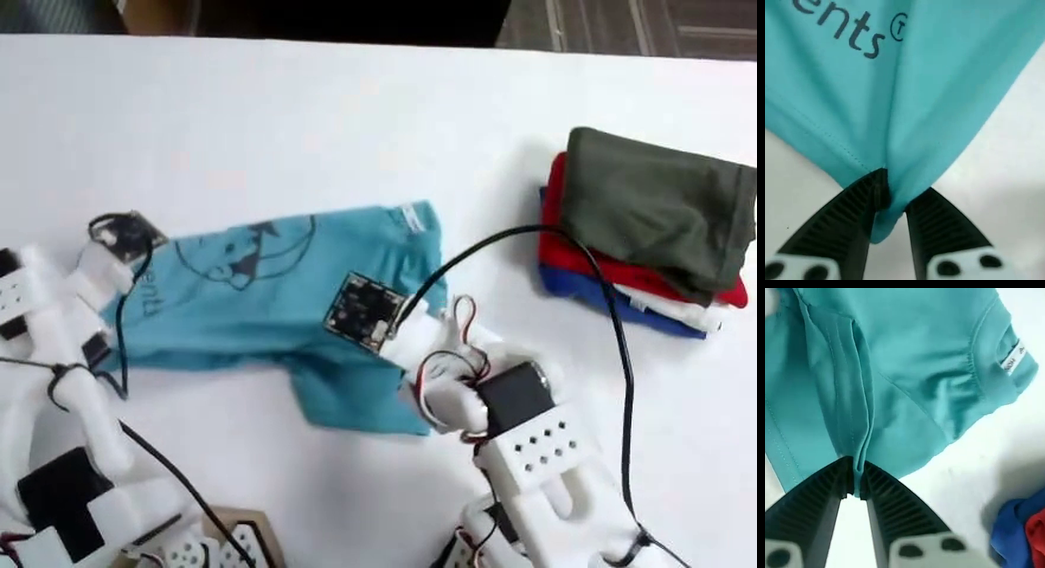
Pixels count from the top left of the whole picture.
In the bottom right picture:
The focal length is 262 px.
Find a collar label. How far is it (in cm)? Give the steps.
Location: (1013, 354)
Endpoints: (1004, 370), (1023, 345)
Span in pixels = sqrt((1023 - 1004)**2 + (370 - 345)**2) = 31 px
Real span ~ 2.4 cm
Distance from the camera = focal length * real span / span in pixels = 262 * 2.4 / 31 = 20.3 cm
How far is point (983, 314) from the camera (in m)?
0.20
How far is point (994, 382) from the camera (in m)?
0.20
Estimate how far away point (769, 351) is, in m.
0.18
